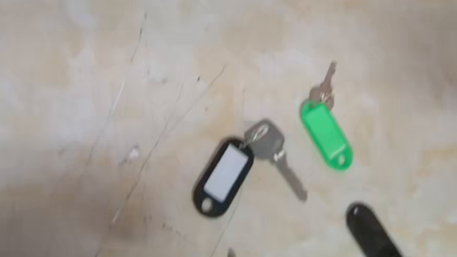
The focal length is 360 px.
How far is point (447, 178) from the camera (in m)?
0.260
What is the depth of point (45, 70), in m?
0.208
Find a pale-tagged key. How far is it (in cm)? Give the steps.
Pixel: (263, 137)
Endpoints: (254, 125), (306, 197)
Size in the image = √((306 - 254)² + (197 - 125)²) = 89 px
True size ≈ 5.3 cm
Depth = focal length × true size / size in the image = 360 × 5.3 / 89 = 21.4 cm
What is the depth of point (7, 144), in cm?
18.7
